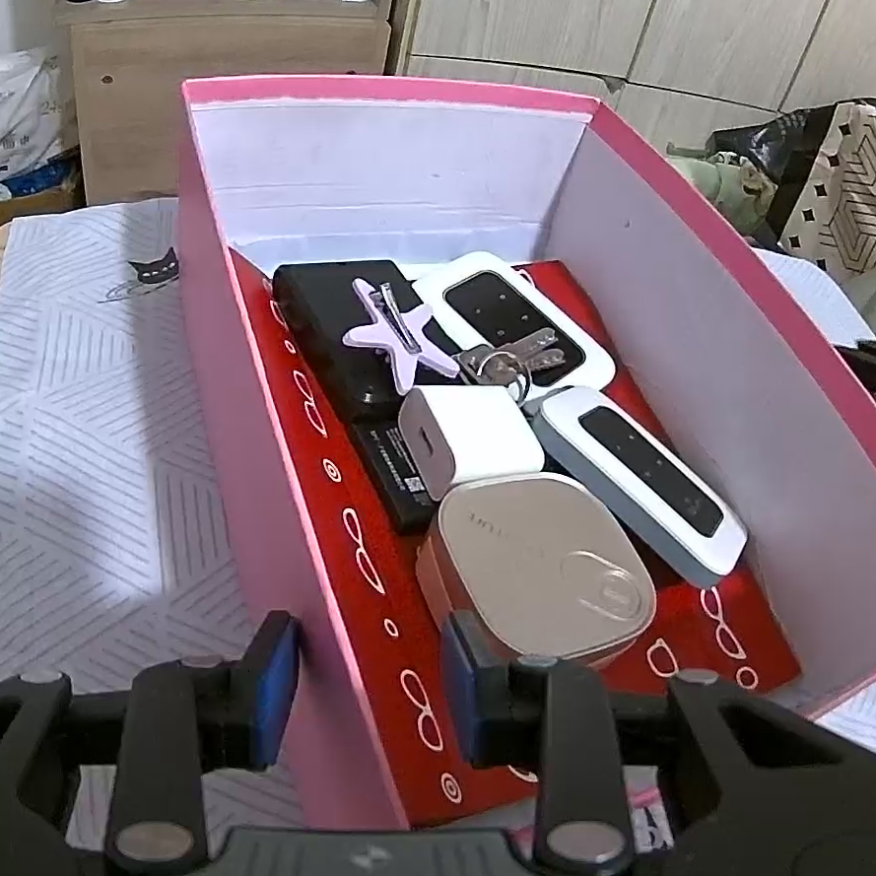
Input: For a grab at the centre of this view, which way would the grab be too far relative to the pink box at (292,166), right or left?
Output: right
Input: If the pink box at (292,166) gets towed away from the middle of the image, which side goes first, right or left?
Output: left
